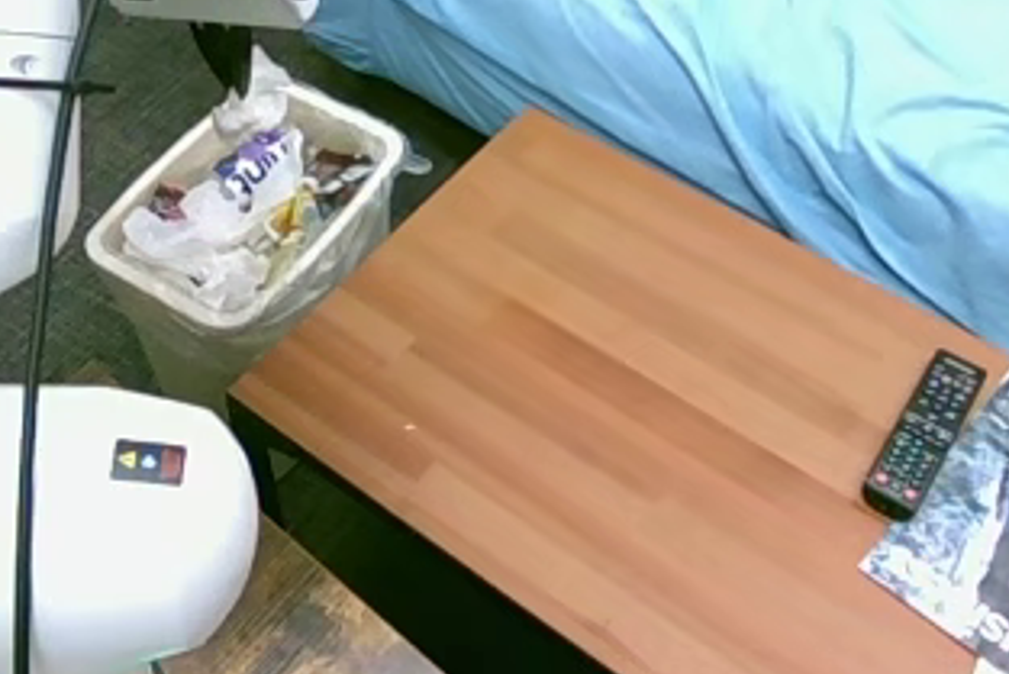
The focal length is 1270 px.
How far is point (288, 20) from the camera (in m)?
1.117
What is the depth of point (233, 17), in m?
1.137
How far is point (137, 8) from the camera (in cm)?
117.1
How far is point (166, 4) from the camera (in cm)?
115.5
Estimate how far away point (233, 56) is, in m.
1.182
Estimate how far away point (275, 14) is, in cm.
111.7
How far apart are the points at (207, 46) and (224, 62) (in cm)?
2.1
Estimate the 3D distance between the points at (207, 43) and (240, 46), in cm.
3.2
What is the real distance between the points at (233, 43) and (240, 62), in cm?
2.3
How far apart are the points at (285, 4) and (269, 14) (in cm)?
2.3
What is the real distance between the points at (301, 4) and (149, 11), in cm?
15.8
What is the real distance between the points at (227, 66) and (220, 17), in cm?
6.4
